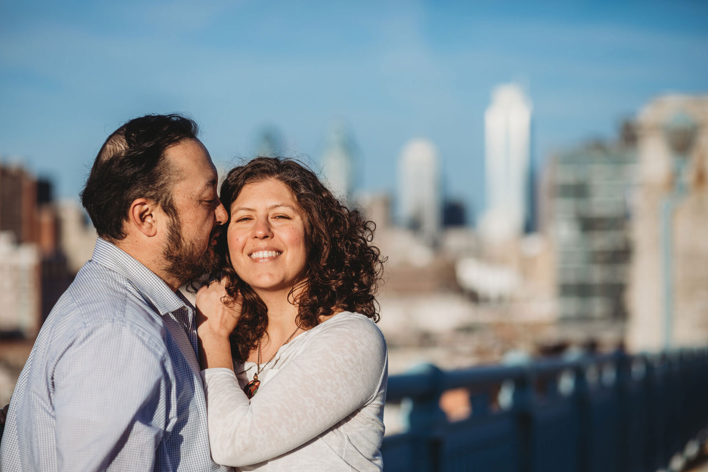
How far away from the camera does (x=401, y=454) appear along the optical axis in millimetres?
3779

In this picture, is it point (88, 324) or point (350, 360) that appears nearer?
point (88, 324)

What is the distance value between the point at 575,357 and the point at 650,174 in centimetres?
1722

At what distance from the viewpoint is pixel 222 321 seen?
2717mm

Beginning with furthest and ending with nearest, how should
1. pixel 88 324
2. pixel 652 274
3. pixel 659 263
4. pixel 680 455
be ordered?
1. pixel 652 274
2. pixel 659 263
3. pixel 680 455
4. pixel 88 324

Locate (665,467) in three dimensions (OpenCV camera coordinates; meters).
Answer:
(4.04, 3.00, 9.95)

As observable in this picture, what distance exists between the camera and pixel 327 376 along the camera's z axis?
2.44 metres

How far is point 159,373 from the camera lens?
6.71ft

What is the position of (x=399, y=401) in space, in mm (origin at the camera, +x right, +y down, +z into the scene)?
(221, 809, 3756)

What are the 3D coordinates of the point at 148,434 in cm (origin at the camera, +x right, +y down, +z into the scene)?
(-54, 52, 201)

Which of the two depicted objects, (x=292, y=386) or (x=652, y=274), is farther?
(x=652, y=274)

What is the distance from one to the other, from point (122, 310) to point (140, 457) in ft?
1.29

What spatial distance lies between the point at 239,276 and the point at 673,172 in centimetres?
1949

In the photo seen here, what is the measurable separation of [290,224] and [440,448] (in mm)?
1821

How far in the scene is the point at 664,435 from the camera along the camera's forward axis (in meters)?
10.0

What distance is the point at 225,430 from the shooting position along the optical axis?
232 cm

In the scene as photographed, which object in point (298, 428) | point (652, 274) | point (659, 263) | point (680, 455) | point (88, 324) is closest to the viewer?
point (88, 324)

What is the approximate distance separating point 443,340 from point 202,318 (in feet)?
257

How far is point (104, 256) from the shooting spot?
2306 millimetres

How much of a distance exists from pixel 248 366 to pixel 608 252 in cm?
7773

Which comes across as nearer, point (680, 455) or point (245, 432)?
point (245, 432)

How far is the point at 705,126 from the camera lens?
19.3 meters

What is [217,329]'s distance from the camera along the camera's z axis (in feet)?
8.80
